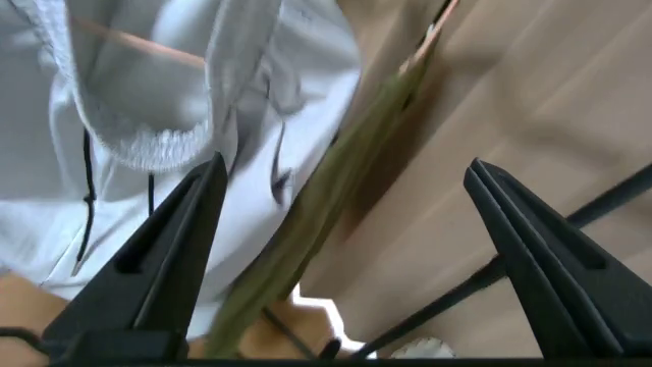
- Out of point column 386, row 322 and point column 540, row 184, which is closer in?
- Point column 540, row 184 is nearer the lens.
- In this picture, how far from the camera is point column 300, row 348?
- Estimated at 1003 millimetres.
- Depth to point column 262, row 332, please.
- About 991 millimetres.
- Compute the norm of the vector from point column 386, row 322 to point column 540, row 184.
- Roughly 554 millimetres in a straight line.
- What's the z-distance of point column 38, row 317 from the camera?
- Point column 38, row 317 sits about 832 millimetres away.
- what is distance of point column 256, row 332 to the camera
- Estimated at 1000 millimetres.
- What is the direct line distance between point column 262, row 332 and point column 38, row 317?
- Roughly 574 millimetres.
